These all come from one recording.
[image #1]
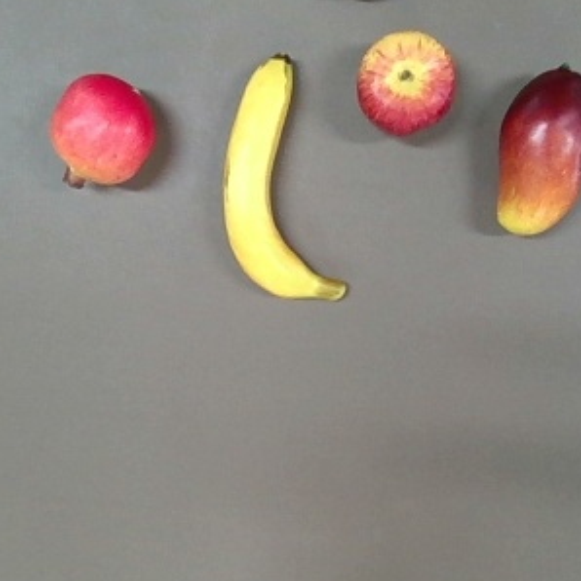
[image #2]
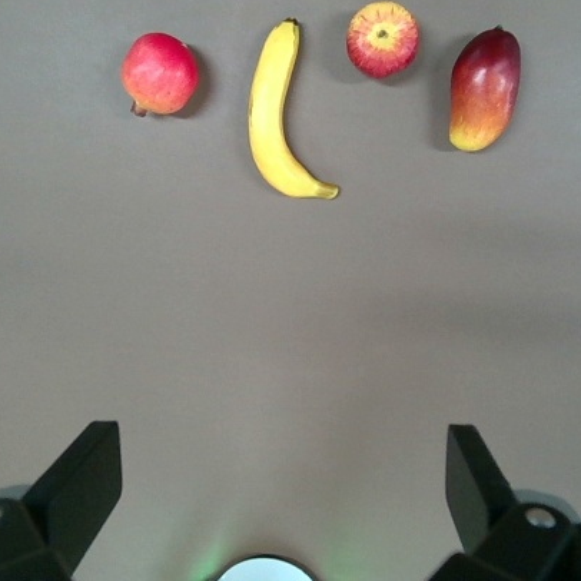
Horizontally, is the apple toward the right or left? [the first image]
right

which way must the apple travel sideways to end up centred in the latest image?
left

